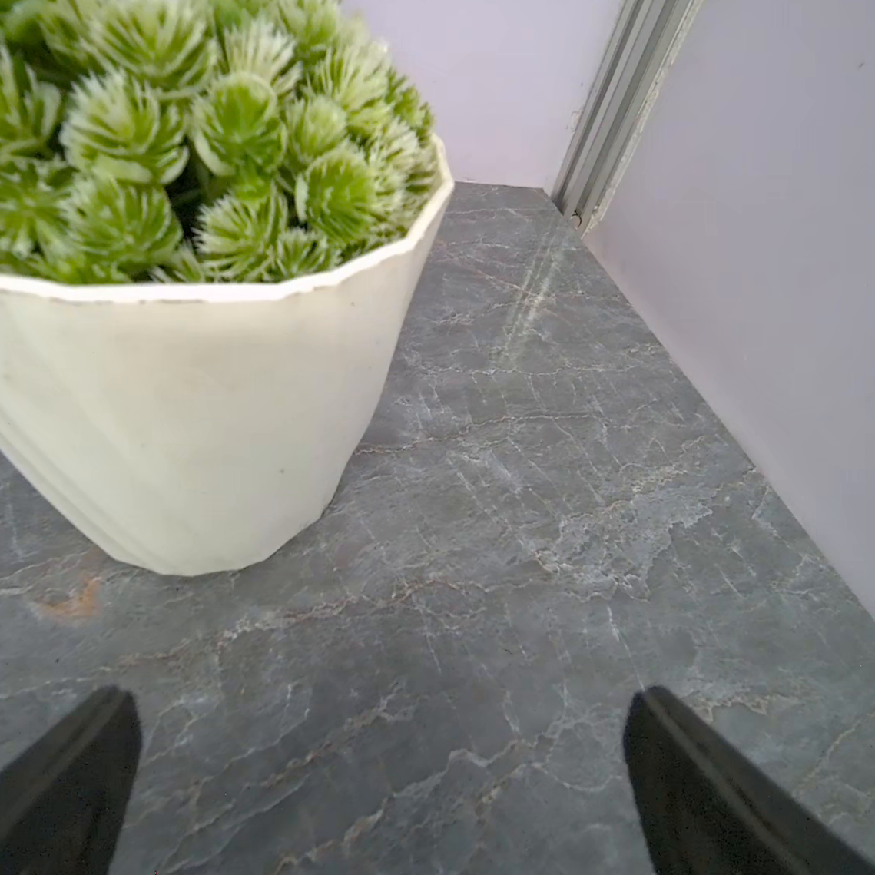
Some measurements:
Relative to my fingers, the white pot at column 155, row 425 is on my left.
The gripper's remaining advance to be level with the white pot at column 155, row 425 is 1.3 inches.
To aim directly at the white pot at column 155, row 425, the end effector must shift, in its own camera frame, up.
